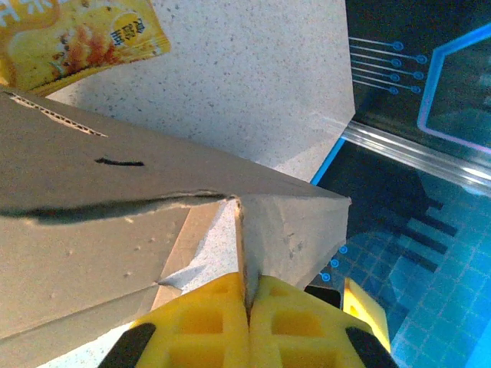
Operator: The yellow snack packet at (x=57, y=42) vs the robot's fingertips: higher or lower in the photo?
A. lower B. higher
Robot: B
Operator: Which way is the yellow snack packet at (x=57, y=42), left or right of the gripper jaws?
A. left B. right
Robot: A
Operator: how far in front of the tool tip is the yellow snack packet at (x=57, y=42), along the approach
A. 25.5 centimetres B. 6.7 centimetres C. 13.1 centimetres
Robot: C
